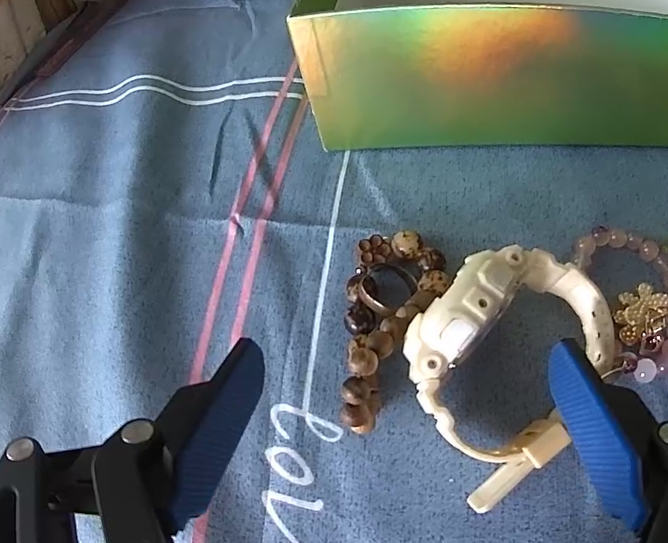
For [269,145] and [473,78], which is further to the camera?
[269,145]

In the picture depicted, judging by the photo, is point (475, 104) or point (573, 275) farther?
point (475, 104)

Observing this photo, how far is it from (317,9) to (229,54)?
4.97 inches

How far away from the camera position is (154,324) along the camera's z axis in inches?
6.98

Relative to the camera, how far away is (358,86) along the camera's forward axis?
16.8 centimetres

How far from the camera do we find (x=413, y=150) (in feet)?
0.64

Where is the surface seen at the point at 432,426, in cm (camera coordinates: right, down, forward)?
(3.0, 5.0, 13.5)

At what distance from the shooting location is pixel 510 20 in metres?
0.13

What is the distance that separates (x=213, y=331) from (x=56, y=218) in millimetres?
144

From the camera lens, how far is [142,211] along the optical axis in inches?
8.26

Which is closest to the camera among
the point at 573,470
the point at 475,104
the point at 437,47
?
the point at 573,470

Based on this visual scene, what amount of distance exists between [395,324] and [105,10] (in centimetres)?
50.7

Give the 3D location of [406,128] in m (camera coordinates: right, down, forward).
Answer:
(0.031, -0.062, 0.185)

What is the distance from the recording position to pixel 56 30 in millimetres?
367

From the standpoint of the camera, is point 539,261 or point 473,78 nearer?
point 539,261

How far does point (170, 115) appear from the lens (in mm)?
249

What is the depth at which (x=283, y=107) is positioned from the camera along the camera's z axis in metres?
0.23

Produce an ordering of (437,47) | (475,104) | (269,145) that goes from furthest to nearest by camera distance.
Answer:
(269,145) → (475,104) → (437,47)

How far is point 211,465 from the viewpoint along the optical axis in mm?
83

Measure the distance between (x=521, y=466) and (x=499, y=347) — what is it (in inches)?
1.77

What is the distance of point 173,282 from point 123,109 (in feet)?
0.51

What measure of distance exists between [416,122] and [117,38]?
1.098 ft

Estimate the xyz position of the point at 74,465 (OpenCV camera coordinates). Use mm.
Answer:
(-53, 39, 72)
